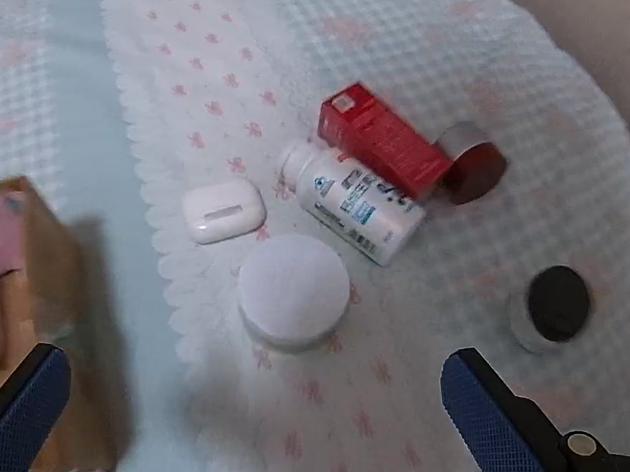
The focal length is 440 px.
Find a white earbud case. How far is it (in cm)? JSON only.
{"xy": [223, 212], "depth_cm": 30.4}
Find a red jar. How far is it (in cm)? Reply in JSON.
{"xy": [473, 170], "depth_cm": 29.0}
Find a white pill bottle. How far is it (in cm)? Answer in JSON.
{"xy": [356, 200], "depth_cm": 27.4}
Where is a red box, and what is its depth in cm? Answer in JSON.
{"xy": [379, 136], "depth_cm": 30.0}
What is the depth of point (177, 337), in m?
0.28
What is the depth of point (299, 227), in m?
0.31
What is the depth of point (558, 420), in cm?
22.9
